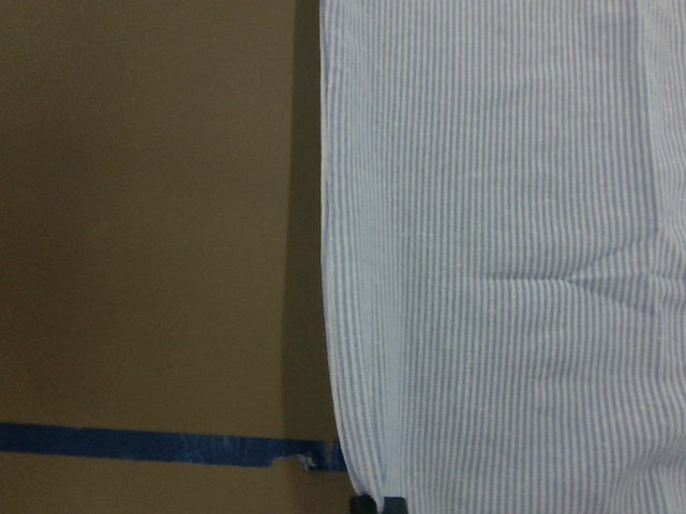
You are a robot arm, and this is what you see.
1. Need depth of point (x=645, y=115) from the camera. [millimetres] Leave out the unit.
223
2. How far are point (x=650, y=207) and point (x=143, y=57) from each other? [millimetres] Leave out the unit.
228
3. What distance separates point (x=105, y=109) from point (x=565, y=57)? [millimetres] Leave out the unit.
204
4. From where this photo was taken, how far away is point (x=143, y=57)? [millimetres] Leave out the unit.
213
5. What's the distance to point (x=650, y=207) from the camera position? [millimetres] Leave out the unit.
216
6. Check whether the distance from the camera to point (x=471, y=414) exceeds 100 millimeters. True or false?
true
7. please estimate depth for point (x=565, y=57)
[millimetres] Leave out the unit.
227
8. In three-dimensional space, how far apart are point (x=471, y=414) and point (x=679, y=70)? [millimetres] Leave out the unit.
186
